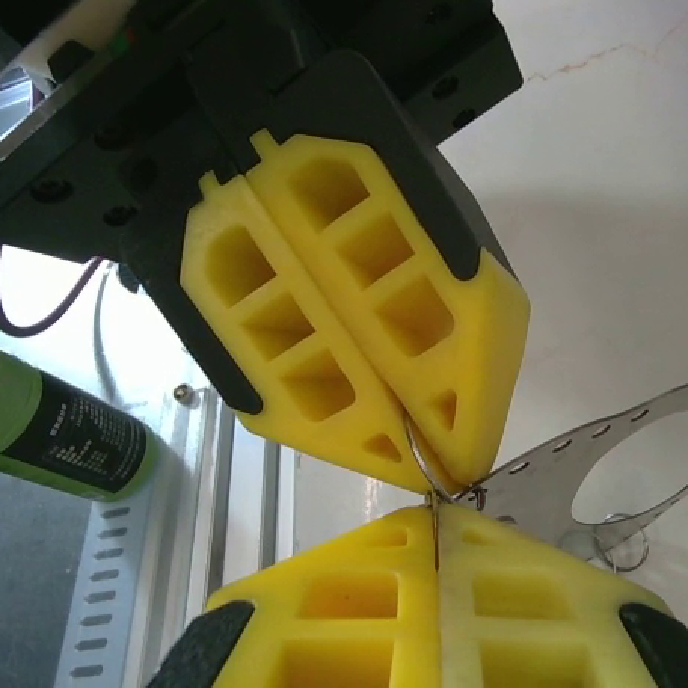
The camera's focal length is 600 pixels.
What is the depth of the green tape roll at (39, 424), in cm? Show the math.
Actual size ≈ 4.9 cm
Edge pixels: (28, 480), (60, 381)
Apparent size = √((60 − 28)² + (480 − 381)²) = 104 px
Depth = focal length × actual size ÷ apparent size = 600 × 4.9 ÷ 104 = 28.3 cm
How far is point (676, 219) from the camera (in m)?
0.32
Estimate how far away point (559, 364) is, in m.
0.30
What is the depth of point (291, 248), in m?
0.09
